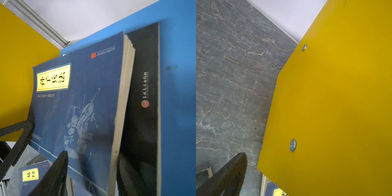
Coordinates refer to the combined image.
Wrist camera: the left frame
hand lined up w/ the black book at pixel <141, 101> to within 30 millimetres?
no
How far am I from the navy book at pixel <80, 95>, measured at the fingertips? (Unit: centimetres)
5.5 centimetres
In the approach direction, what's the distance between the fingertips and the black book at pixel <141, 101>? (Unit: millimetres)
24 millimetres
